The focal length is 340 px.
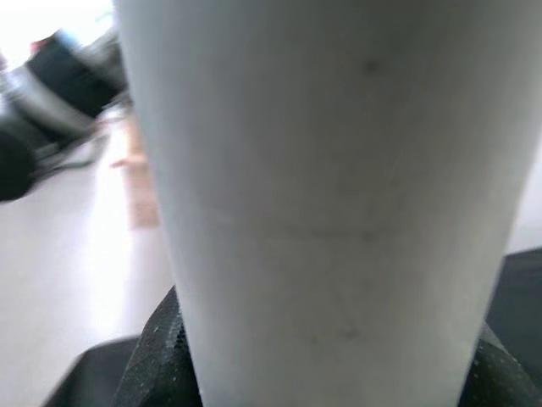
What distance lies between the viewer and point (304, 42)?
0.120 ft

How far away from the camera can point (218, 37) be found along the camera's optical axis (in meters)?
0.038

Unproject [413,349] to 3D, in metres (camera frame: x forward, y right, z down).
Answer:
(0.054, 0.023, 0.024)

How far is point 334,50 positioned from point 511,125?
0.025 m

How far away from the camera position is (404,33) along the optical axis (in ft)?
0.118

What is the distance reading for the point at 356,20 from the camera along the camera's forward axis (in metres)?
0.036

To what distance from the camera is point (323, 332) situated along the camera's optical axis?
51mm

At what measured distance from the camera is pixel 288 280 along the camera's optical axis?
48 millimetres

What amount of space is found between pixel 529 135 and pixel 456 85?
1.6 cm

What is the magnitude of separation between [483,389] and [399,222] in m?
0.042

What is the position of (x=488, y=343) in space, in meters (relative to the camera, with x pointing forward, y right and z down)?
(0.066, 0.042, 0.028)

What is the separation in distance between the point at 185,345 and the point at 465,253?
0.164ft

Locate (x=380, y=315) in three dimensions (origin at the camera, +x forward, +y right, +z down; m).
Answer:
(0.050, 0.016, 0.017)

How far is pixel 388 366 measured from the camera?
0.055m

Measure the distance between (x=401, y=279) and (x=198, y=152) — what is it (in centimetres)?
3.3

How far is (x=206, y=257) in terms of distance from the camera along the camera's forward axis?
5.2cm

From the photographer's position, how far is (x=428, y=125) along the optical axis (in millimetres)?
40

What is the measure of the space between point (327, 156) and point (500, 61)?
22mm
